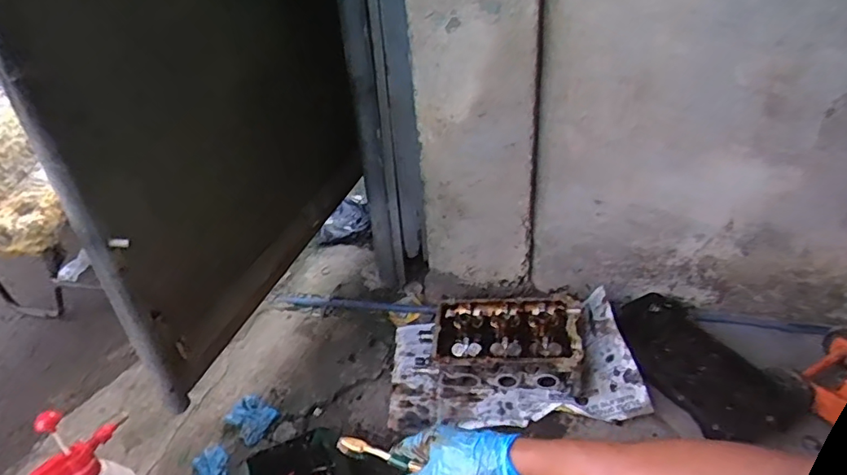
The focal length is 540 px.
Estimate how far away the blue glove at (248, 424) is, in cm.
118.2
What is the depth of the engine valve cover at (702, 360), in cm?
110.3
